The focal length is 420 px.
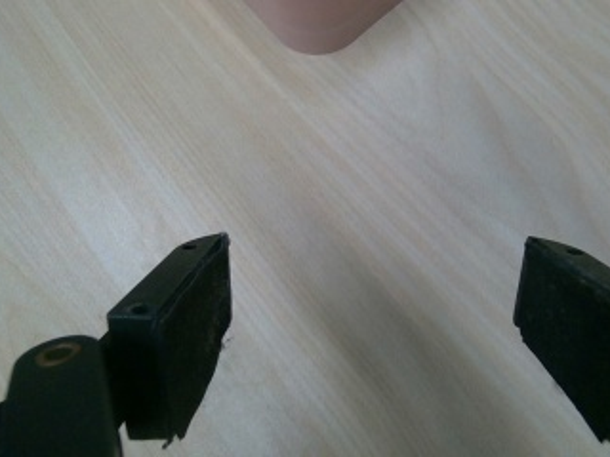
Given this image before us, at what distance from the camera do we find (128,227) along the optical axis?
0.525ft

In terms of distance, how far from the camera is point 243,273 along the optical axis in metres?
0.152

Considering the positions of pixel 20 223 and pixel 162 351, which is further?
pixel 20 223

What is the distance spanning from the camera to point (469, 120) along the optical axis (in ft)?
0.490

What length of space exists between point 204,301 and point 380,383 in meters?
0.084

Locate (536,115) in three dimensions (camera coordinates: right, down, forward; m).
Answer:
(0.085, -0.042, 0.147)

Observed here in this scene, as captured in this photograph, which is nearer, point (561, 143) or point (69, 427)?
point (69, 427)

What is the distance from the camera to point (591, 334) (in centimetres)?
6.8

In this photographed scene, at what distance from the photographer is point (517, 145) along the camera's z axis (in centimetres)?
14.6

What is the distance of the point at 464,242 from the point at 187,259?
3.94 inches

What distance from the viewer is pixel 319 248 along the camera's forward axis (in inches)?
5.89

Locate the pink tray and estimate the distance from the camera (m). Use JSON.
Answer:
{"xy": [321, 23], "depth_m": 0.146}

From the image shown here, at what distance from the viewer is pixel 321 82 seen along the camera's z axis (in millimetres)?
159

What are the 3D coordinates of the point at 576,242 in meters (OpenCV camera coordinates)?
(0.095, 0.005, 0.139)

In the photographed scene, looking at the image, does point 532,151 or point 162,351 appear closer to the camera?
point 162,351

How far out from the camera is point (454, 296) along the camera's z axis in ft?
0.463

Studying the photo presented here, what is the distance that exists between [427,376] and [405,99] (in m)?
0.100

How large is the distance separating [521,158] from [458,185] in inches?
0.98
